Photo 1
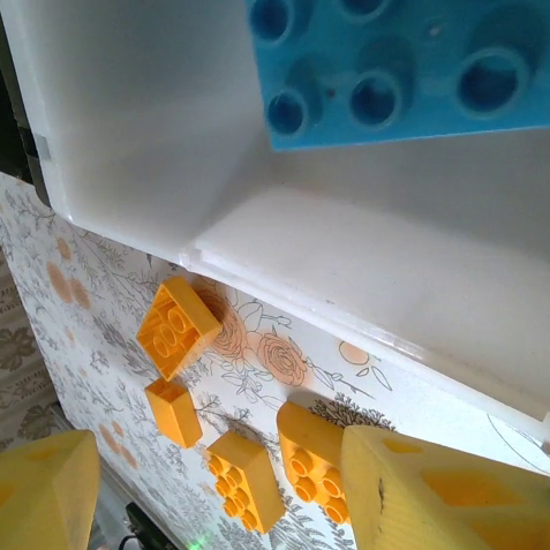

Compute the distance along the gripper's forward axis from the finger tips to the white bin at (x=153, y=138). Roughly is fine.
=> about 5 cm
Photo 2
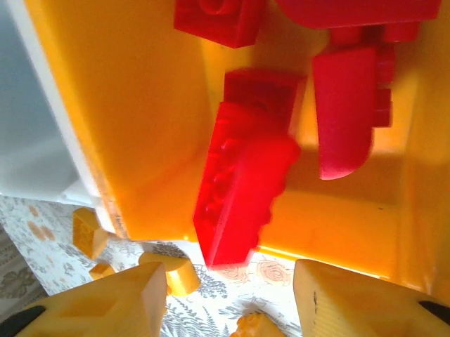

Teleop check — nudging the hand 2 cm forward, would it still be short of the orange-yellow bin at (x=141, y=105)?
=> yes
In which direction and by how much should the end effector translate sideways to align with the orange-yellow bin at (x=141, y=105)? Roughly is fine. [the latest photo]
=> 4 cm left
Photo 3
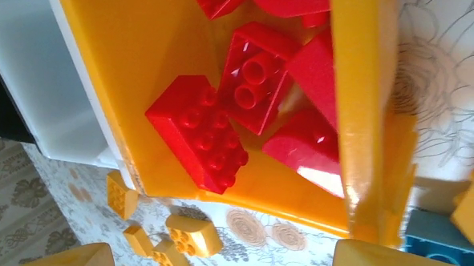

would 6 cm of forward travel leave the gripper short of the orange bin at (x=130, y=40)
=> yes
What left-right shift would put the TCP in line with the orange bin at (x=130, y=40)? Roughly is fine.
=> 4 cm left
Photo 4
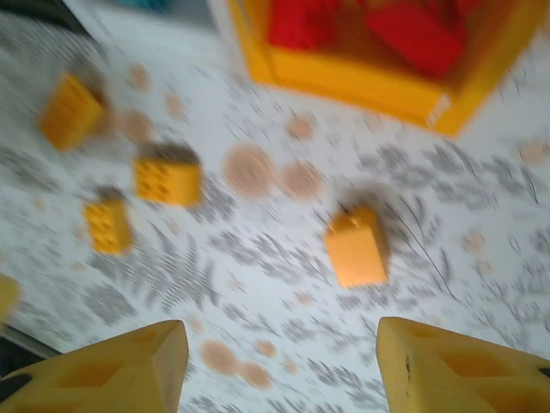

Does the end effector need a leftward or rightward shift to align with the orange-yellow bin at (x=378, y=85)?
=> right
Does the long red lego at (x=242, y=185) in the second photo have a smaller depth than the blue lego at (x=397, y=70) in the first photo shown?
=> no
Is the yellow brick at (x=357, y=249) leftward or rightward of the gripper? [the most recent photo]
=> right
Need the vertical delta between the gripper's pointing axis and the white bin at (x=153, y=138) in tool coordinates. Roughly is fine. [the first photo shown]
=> 5 cm up
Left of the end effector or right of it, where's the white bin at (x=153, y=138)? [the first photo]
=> left
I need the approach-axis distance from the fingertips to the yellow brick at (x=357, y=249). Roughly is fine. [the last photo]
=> about 11 cm
